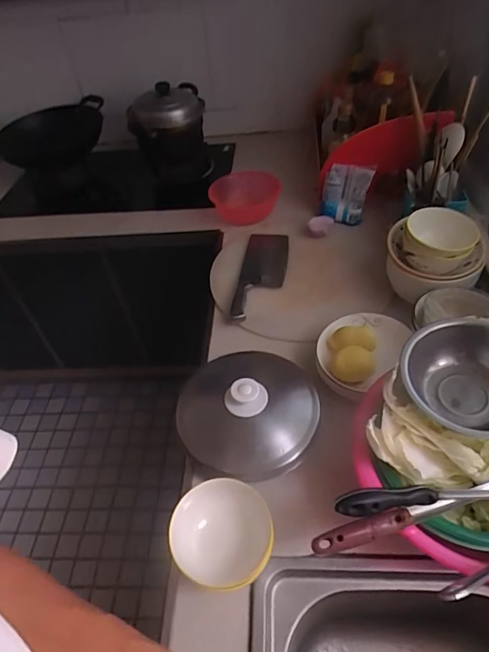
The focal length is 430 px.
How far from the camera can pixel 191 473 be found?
666 mm

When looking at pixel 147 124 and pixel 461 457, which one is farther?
pixel 147 124

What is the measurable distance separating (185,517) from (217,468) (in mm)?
97

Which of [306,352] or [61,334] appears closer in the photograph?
[306,352]

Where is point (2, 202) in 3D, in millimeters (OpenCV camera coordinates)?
(-736, -377, 1316)

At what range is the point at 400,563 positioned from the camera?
0.567 metres

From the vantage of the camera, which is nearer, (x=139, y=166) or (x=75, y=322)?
(x=139, y=166)

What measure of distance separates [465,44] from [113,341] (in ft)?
4.630

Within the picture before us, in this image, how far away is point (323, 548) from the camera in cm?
49.3

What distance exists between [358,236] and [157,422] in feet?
3.216

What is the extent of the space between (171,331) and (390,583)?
1243 millimetres

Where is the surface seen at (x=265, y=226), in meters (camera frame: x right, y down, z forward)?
(0.052, -0.252, 1.091)

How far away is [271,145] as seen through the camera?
1452 mm

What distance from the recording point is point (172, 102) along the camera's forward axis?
1122 millimetres

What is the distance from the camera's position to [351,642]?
0.660 metres

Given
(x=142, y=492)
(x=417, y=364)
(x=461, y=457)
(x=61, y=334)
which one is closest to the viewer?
(x=461, y=457)

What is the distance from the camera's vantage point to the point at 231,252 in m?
1.020

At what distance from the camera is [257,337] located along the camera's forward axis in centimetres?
87.4

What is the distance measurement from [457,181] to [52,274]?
1.148 m

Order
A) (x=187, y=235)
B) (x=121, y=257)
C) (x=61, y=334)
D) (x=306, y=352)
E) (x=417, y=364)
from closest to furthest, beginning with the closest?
(x=417, y=364) → (x=306, y=352) → (x=187, y=235) → (x=121, y=257) → (x=61, y=334)

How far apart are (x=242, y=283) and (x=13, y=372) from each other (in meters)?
1.209

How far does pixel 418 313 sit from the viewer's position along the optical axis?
0.767 meters

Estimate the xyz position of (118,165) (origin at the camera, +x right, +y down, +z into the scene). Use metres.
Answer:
(-0.389, -0.497, 1.338)
